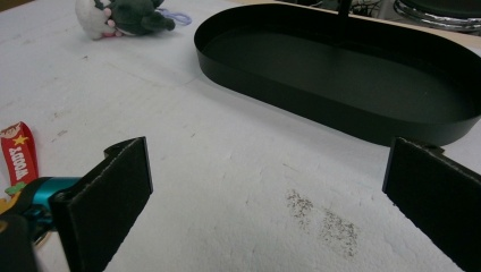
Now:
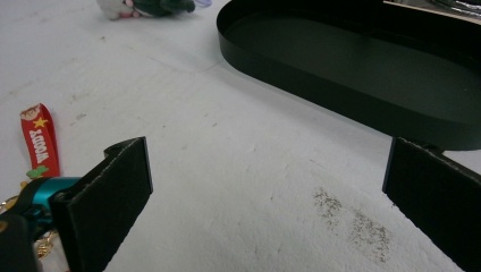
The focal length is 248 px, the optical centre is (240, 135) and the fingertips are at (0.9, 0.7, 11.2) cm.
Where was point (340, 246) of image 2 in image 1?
[312, 244]
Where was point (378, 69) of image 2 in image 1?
[347, 77]
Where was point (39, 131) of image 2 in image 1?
[19, 148]
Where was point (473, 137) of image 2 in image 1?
[437, 136]
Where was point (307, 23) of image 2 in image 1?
[282, 37]
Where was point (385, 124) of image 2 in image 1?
[354, 127]
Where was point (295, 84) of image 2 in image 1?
[269, 94]
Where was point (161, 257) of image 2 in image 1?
[139, 265]
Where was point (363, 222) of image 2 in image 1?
[333, 220]
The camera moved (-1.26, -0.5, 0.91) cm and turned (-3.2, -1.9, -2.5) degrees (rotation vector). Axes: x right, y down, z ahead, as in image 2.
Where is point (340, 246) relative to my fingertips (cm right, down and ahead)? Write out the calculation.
Match in image 1: (312, 244)
Lens distortion: small
Corrected for the turn = (312, 244) rotated by (3.2, 1.9, 2.5) degrees = (315, 232)
Shift in x = 315 - 340 = -25 px
Pixels from centre = 315 - 240 = 75 px
Depth = (focal length × move right - pixels from centre × move ahead) / shift = (248 × (-1.26) - 75 × 0.91) / (-25) = (-312.48 - 68.25) / (-25) = -380.73 / (-25) = 15.2 cm
Right of the camera = (x - centre x) × depth / focal length = (340 - 240) × 15.2 / 248 = 6.1 cm
Down from the camera = (y - centre y) × depth / focal length = (246 - 135) × 15.2 / 248 = 6.8 cm
From the fingertips = (right, down, depth) - fingertips = (6.1, 6.8, 15.2) - (0.9, 0.7, 11.2) = (5.2, 6.1, 4.0) cm
Between the fingers? no
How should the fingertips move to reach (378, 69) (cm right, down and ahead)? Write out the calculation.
Match in image 1: (347, 77)
Lens distortion: small
Corrected for the turn = (347, 77) rotated by (3.2, 1.9, 2.5) degrees = (361, 66)
Shift in x = 361 - 378 = -17 px
Pixels from centre = 361 - 240 = 121 px
Depth = (focal length × move right - pixels from centre × move ahead) / shift = (248 × (-1.26) - 121 × 0.91) / (-17) = (-312.48 - 110.11) / (-17) = -422.59 / (-17) = 24.9 cm
Right of the camera = (x - centre x) × depth / focal length = (378 - 240) × 24.9 / 248 = 13.9 cm
Down from the camera = (y - centre y) × depth / focal length = (69 - 135) × 24.9 / 248 = -6.6 cm
From the fingertips = (right, down, depth) - fingertips = (13.9, -6.6, 24.9) - (0.9, 0.7, 11.2) = (13.0, -7.3, 13.7) cm
Between the fingers? no
